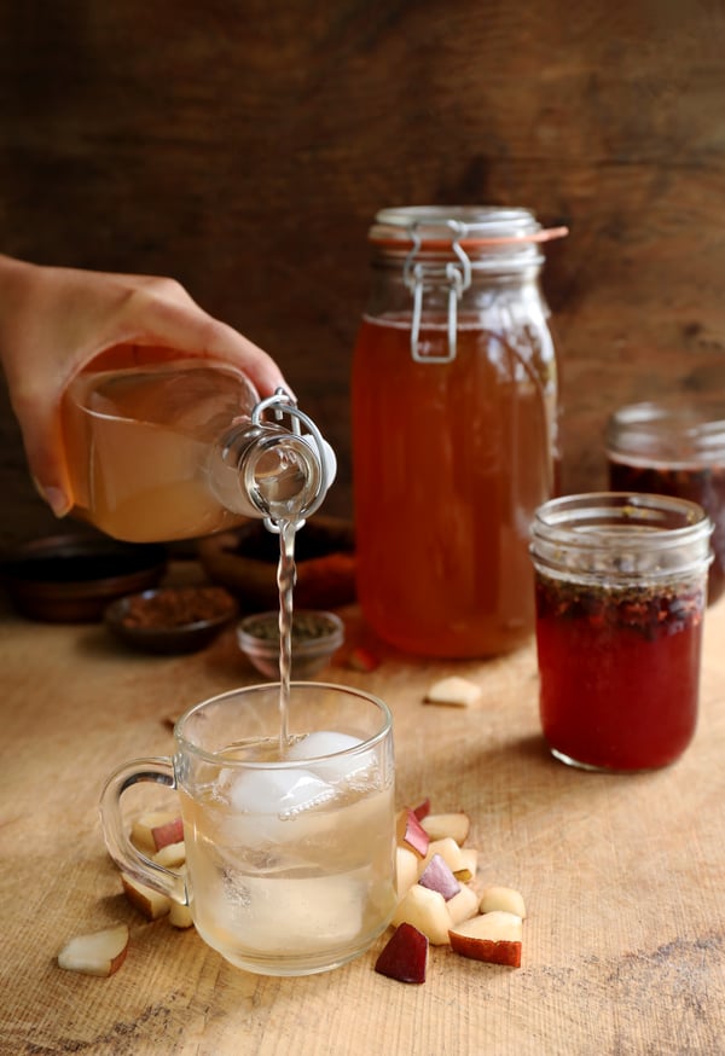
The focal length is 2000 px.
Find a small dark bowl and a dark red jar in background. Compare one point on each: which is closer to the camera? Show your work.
Small dark bowl: at (172, 619), depth ≈ 115.1 cm
Dark red jar in background: at (619, 627), depth ≈ 96.1 cm
Comparison: 96.1 < 115.1
Closer to the camera: dark red jar in background
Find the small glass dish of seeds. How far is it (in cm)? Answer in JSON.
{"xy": [305, 640], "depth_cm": 109.8}
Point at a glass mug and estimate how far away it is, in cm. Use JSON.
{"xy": [277, 825], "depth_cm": 81.3}
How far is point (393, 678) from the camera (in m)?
1.104
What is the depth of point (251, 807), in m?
0.815
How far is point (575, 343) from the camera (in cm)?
126.2
